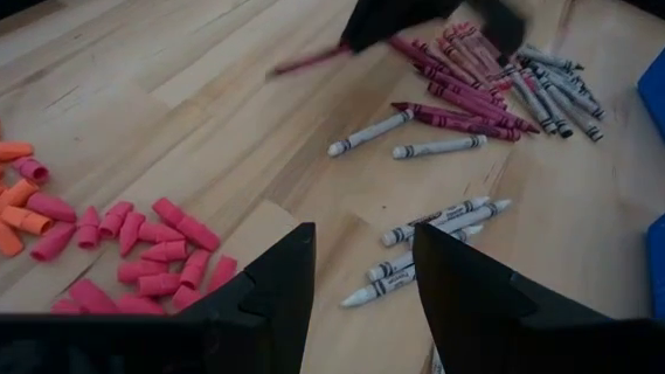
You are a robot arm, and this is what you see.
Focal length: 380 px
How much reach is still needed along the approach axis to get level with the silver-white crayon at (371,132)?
18.6 centimeters
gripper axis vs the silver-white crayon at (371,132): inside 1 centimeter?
no
